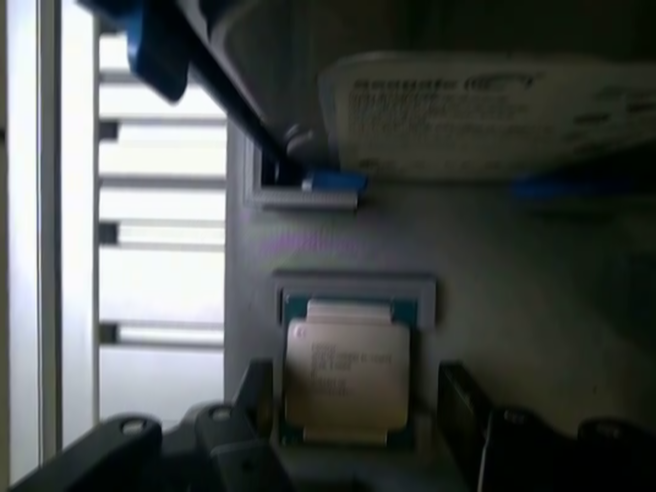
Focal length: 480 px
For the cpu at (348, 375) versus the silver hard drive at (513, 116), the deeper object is the cpu.
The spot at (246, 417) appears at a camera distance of 10.3 cm.
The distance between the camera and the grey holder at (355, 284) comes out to 16.2 cm.
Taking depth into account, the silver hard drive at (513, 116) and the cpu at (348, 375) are 10.8 cm apart.
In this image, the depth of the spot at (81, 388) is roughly 18.5 cm.
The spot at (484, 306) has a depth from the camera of 17.2 cm.
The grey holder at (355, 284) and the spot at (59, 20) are 15.0 cm apart.
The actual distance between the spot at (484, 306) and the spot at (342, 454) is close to 7.3 cm.
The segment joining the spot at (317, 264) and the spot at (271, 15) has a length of 13.3 cm.
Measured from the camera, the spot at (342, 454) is 17.4 cm away.
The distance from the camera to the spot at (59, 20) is 17.8 cm.
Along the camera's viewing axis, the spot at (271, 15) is 4.2 cm out.
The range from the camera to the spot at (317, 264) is 17.2 cm.
